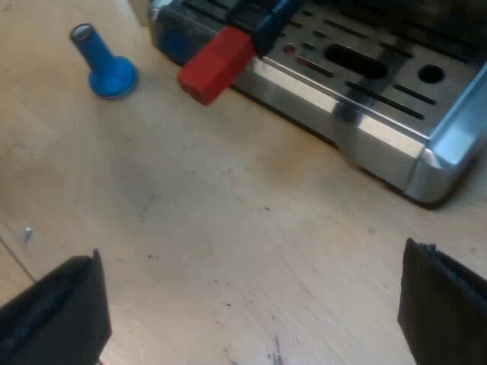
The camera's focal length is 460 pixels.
Query: Scanning the photo from right to left, which object comes up first: the red block at pixel x=222, y=60 or the blue tamper at pixel x=112, y=77?
A) the blue tamper B) the red block
Result: B
Query: To start with the rightmost of the two items in the image, which should the arm pick up, the red block at pixel x=222, y=60 or the blue tamper at pixel x=112, y=77?
A) the red block B) the blue tamper
Result: A
